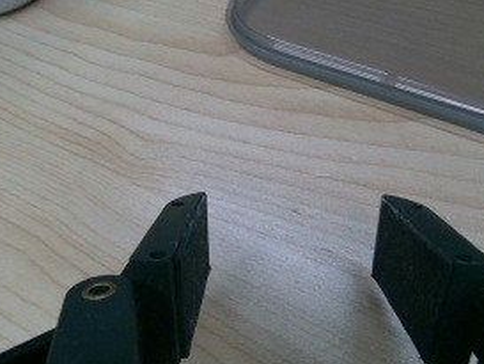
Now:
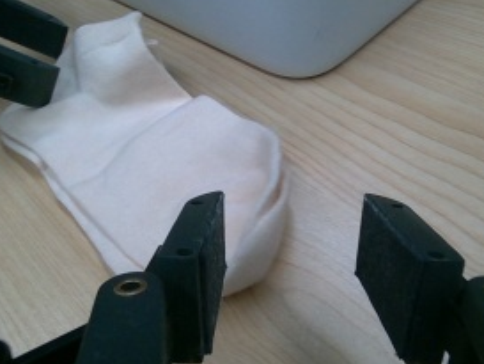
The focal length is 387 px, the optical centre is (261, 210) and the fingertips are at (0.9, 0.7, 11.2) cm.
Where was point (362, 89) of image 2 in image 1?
[60, 18]
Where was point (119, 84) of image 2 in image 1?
out of view
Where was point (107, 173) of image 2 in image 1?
out of view
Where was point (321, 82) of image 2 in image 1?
[17, 17]
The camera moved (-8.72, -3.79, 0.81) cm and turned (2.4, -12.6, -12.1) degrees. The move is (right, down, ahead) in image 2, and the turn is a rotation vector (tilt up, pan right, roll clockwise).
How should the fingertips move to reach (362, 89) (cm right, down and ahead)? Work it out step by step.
Match in image 1: (60, 18)
Lens distortion: small
With the camera's turn undone = (60, 18) rotated by (-2.4, 12.6, 12.1) degrees = (198, 25)
Parallax in x = 198 - 362 = -164 px
Pixels from centre = 198 - 261 = -63 px
Depth = (focal length · move right - pixels from centre · move ahead) / parallax = (387 · (-8.72) - (-63) · 0.81) / (-164) = (-3374.64 - (-51.03)) / (-164) = -3323.61 / (-164) = 20.3 cm
Right of the camera = (x - centre x) · depth / focal length = (362 - 261) · 20.3 / 387 = 5.3 cm
Down from the camera = (y - centre y) · depth / focal length = (89 - 210) · 20.3 / 387 = -6.3 cm
From the fingertips = (right, down, depth) - fingertips = (5.3, -6.3, 20.3) - (0.9, 0.7, 11.2) = (4.4, -7.0, 9.1) cm
Between the fingers? no
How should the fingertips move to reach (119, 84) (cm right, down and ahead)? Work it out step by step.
Match in image 1: out of view, so can't triangulate
Depth ≈ 19.2 cm
Right of the camera = (x - centre x) · depth / focal length = (119 - 261) · 19.2 / 387 = -7.0 cm
Down from the camera = (y - centre y) · depth / focal length = (84 - 210) · 19.2 / 387 = -6.3 cm
From the fingertips = (right, down, depth) - fingertips = (-7.0, -6.3, 19.2) - (0.9, 0.7, 11.2) = (-7.9, -7.0, 8.0) cm
Between the fingers? no
